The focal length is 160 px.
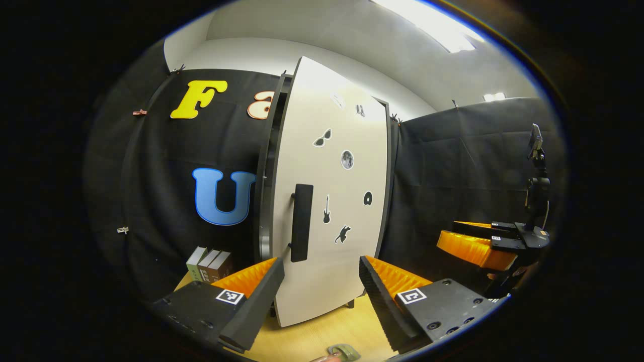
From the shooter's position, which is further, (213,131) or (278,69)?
(278,69)

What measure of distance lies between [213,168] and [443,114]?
1502 mm

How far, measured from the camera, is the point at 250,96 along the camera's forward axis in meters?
0.755

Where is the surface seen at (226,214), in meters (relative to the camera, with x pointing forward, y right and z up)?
(0.699, -0.469, -0.184)

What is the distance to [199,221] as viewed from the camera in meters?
0.625

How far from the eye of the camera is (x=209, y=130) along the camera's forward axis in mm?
650

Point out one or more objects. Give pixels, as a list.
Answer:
- wooden table (307,342)
- cabinet (329,201)

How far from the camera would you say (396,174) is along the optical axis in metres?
1.160

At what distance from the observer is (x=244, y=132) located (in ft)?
2.461

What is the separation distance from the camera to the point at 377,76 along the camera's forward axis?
1.444 metres

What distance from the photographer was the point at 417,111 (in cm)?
166.4

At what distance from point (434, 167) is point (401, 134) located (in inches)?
17.69

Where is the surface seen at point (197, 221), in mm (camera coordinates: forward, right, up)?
(617, -613, -224)

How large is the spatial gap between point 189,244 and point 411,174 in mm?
1472

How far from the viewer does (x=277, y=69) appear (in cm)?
85.8

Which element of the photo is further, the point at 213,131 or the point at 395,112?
the point at 395,112

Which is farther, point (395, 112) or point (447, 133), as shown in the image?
point (395, 112)

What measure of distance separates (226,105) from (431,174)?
1.350 meters
